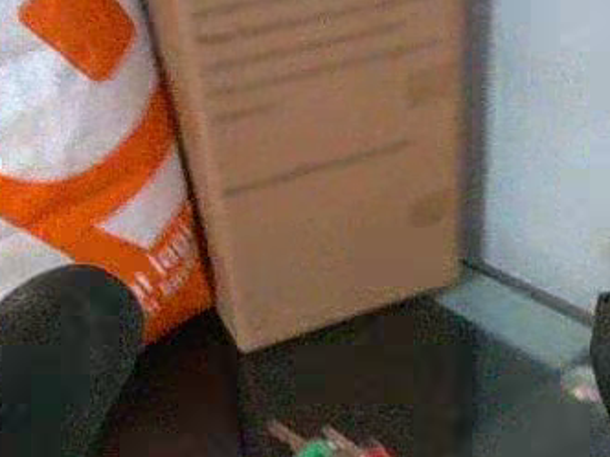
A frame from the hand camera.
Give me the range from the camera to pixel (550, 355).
48.9 centimetres.
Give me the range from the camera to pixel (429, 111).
47.6 centimetres.
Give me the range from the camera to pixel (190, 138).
45.3 centimetres.
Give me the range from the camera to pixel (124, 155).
43.2 centimetres.
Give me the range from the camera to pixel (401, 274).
53.3 centimetres.
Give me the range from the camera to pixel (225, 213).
45.6 centimetres.
